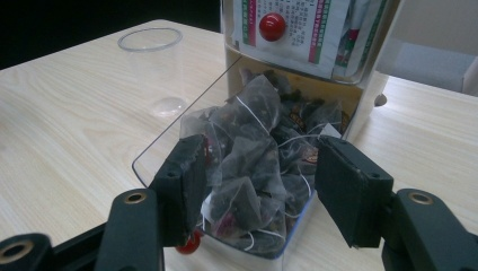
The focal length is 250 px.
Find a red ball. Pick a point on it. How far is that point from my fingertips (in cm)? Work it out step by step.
Where the fingertips would meet: pixel (257, 154), depth ≈ 11.2 cm
Red ball: pixel (273, 22), depth ≈ 15.6 cm
Forward = object depth - fingertip depth = 15.6 - 11.2 = 4.4 cm
Right of the fingertips ≈ 1.4 cm
Down from the fingertips ≈ -8.1 cm
Distance = sqrt(forward^2 + right^2 + down^2) = sqrt(4.4^2 + 1.4^2 + (-8.1)^2) = 9.3 cm
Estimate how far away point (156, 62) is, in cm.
26.6
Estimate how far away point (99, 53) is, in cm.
47.4
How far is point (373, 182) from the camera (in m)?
0.069
